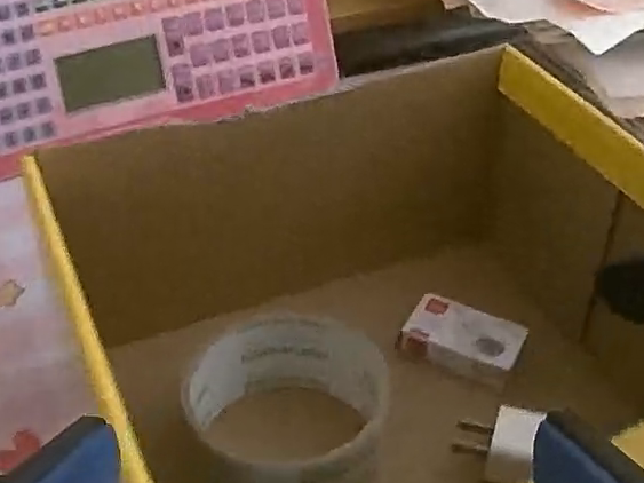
Operator: If the picture were mirrored horizontally, on which side of the white plug adapter would the tape roll show up, left or right?
Robot: Right
Operator: Left or right: which direction should I push the small white-red box @ column 462, row 335 to widen its gap from the photo's centre line?
Robot: Right
Operator: If you removed whichever of the white plug adapter or the tape roll is further right in the image, which would remain?
Robot: The tape roll
